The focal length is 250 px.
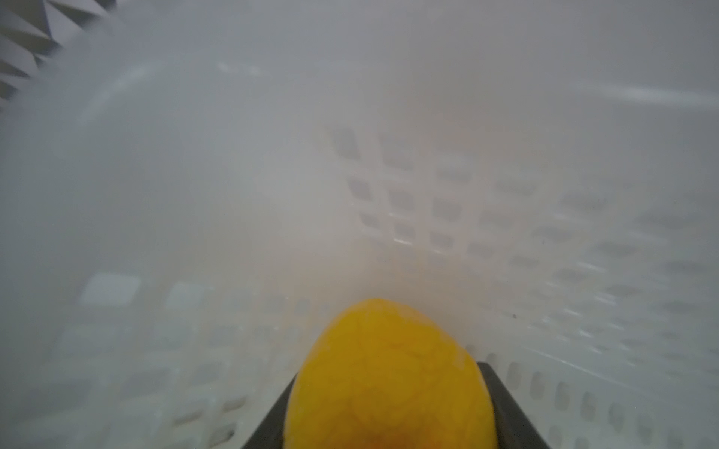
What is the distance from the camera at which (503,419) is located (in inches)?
2.59

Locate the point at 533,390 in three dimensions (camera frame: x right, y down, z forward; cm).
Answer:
(6.8, 6.2, 10.5)

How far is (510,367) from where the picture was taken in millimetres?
108

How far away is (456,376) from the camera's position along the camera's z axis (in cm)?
6.8

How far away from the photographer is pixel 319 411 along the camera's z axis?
6.3 cm

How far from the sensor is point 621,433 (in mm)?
97

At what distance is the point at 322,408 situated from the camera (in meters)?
0.06

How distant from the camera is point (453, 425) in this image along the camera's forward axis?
0.201ft

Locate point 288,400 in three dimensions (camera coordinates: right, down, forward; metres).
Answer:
(-0.023, 0.045, 0.072)

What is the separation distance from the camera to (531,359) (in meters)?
0.11

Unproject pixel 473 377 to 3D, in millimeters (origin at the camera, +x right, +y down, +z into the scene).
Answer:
(29, 38, 71)

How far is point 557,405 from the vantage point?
103 millimetres
